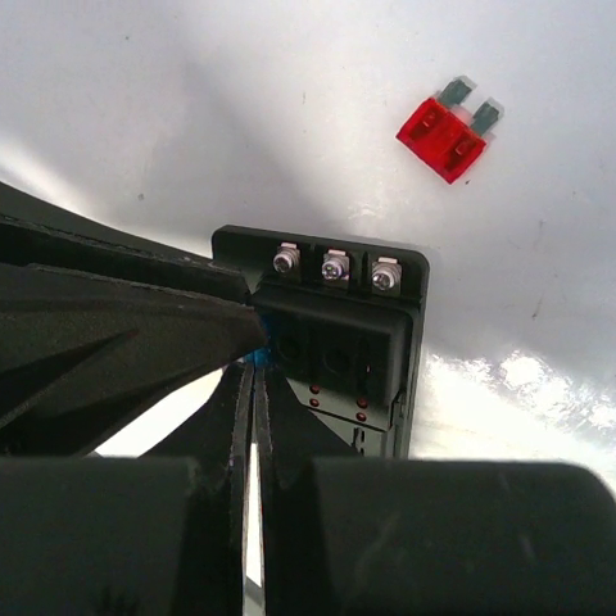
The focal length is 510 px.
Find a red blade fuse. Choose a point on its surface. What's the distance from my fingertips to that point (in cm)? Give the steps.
Where the fingertips would meet: at (244, 372), depth: about 14.9 cm
Red blade fuse: at (444, 141), depth: about 12.0 cm
Ahead = object depth - fingertip depth = 12.0 - 14.9 = -2.9 cm
Right of the fingertips: about 4.9 cm
Down from the fingertips: about -5.9 cm
Distance = sqrt(ahead^2 + right^2 + down^2) = sqrt((-2.9)^2 + 4.9^2 + (-5.9)^2) = 8.2 cm
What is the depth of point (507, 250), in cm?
12.6
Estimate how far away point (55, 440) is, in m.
0.12
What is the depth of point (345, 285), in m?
0.15
